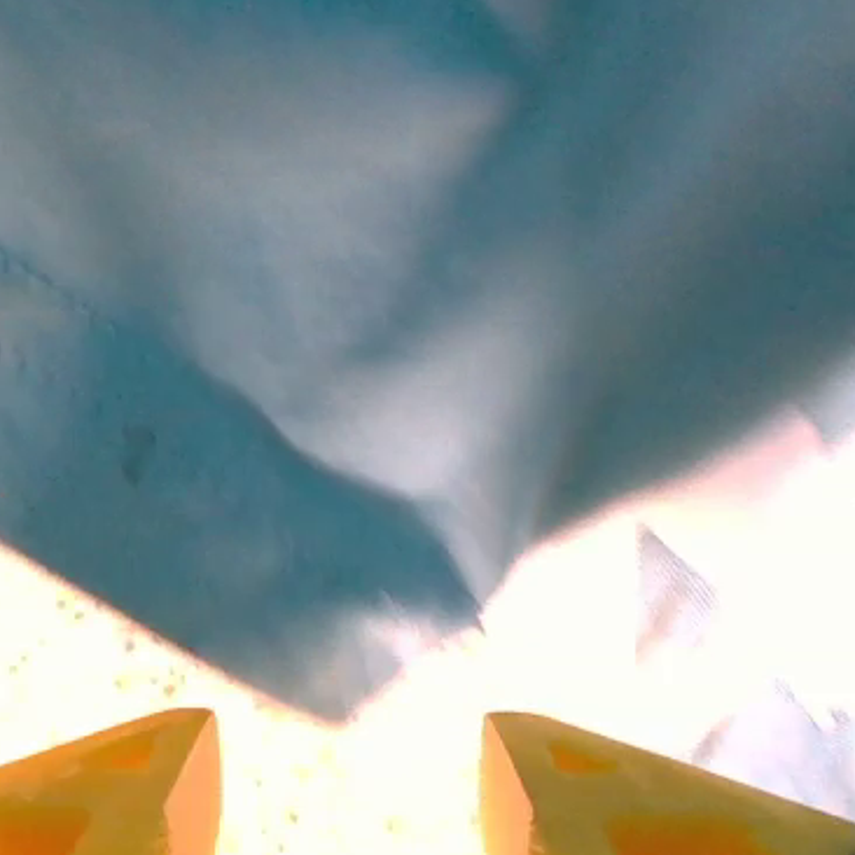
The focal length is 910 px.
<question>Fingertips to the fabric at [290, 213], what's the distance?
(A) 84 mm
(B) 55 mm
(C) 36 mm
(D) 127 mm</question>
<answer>(B)</answer>
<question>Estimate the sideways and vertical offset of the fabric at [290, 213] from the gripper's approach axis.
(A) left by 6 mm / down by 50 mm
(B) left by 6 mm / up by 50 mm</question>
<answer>(B)</answer>
